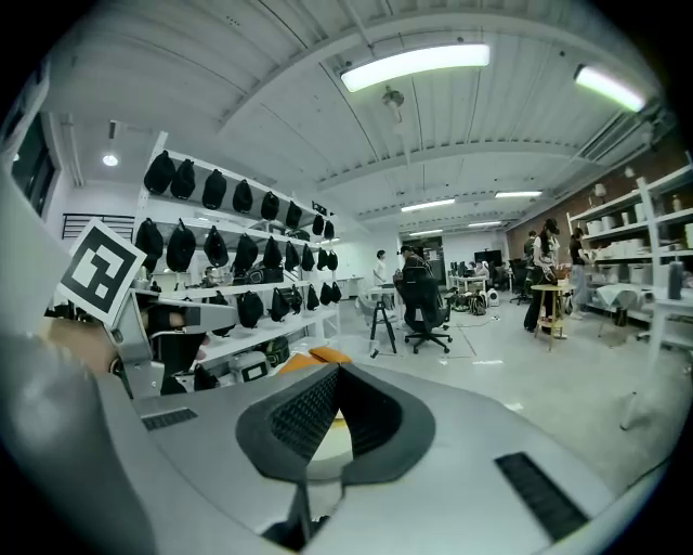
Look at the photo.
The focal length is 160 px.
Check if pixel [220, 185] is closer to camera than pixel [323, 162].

yes

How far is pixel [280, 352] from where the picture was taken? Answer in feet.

about 5.0 feet

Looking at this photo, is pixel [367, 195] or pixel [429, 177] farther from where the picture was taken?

pixel [367, 195]

